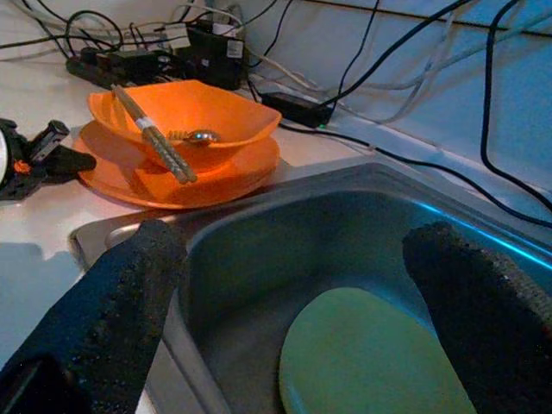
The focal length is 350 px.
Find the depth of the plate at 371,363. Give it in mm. 383mm
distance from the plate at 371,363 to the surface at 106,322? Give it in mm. 385mm
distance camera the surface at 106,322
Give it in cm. 6.1cm
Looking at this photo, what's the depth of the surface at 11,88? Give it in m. 0.557m
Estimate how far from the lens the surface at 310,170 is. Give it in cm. 45.3cm
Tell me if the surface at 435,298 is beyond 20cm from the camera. no
